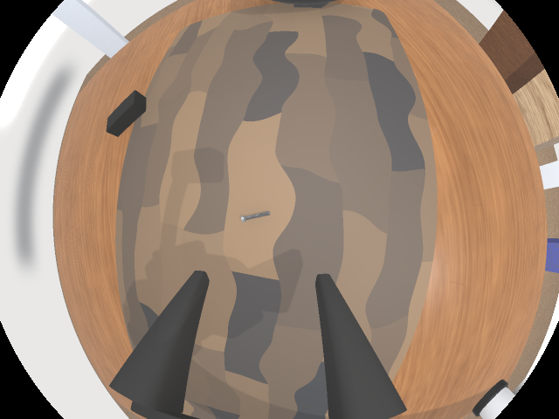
### What is the distance between the camera and the block at (126,113)? (Unit: centimeters)
14.8 cm

### what is distance between the block at (126,113) and the bolt at (254,216)
(Unit: centimeters)
20.3 cm

### So how far away from us is the bolt at (254,216) in this picture? (Unit: centimeters)
12.9 cm

### What's the distance from my viewpoint to the spot at (91,244)? (Unit: centimeters)
17.3 cm

### What margin of depth does the spot at (161,142) have over the spot at (341,69)? (Unit: centimeters)
2.4 cm

### Quick one: how much further out is the spot at (141,49) than the spot at (217,120)? (Unit: centimeters)
5.2 cm

### Not the pixel distance, the real one: how far is the spot at (141,49) from the spot at (101,233)? (Unit: centimeters)
34.9 cm

